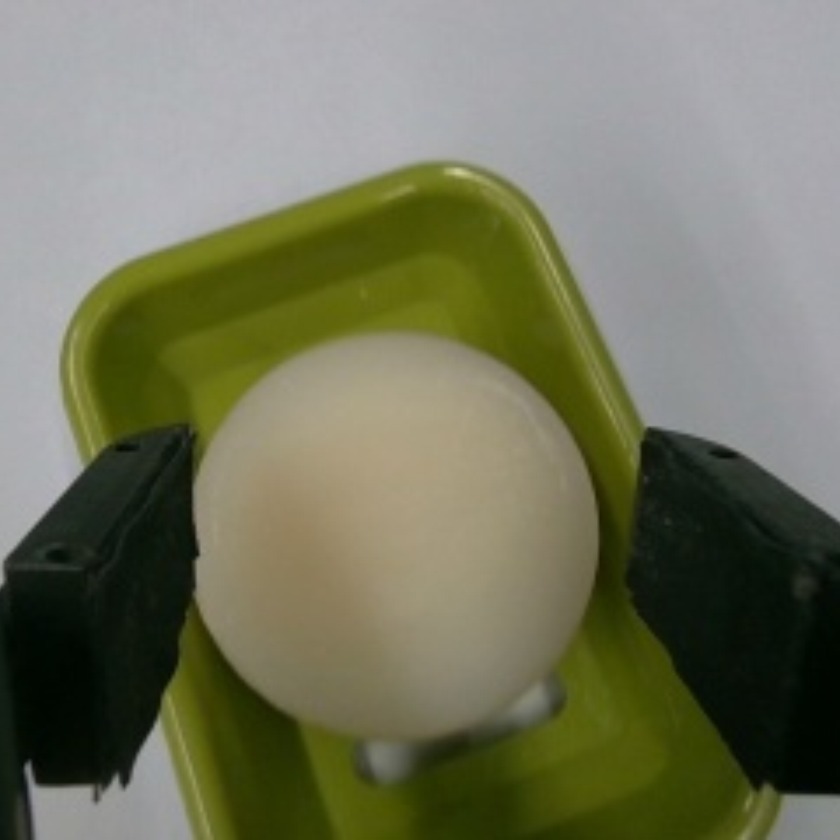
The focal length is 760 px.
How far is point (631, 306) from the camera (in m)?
0.17
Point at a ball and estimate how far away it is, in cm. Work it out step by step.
Location: (393, 526)
Opposite edges: (313, 347), (472, 732)
Apparent size = sqrt((472 - 313)^2 + (732 - 347)^2) = 417 px
Physical size: about 6.5 cm
Depth = focal length * physical size / apparent size = 760 * 6.5 / 417 = 11.8 cm
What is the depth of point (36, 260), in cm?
17.7
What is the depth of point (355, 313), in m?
0.16
